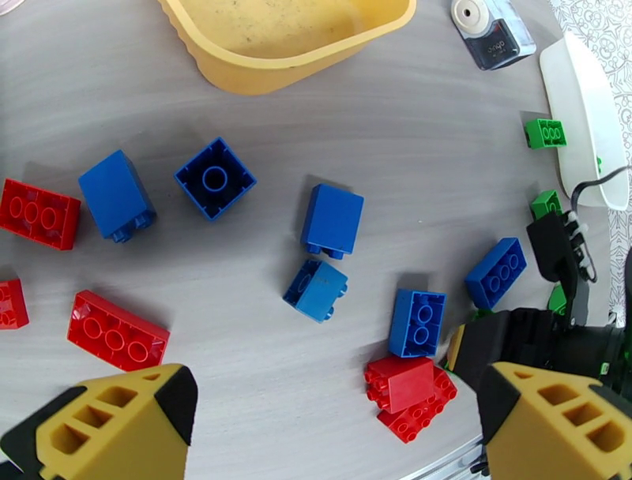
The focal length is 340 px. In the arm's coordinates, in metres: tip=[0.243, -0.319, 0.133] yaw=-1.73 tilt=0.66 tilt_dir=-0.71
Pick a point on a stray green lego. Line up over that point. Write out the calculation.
Stray green lego: pixel (545, 133)
Where the gripper would land: (256, 321)
Offset right in the image ≈ 0.302 m
Offset up in the image ≈ 0.176 m
Image right, in the arm's axes = (cos(yaw), sin(yaw)) = (cos(-1.73), sin(-1.73)) = (-0.159, -0.987)
Image up, in the arm's axes = (-sin(yaw), cos(yaw)) = (0.987, -0.159)
Move = offset right × image right + offset up × image up = 0.302 × (-0.159, -0.987) + 0.176 × (0.987, -0.159) = (0.126, -0.326) m
Goal = tip + move = (0.243, -0.319) + (0.126, -0.326) = (0.369, -0.645) m
Distance to move = √(0.126² + (-0.326)²) = 0.350 m
Already lined up (within 0.02 m)? 0.350 ≥ 0.02, so no
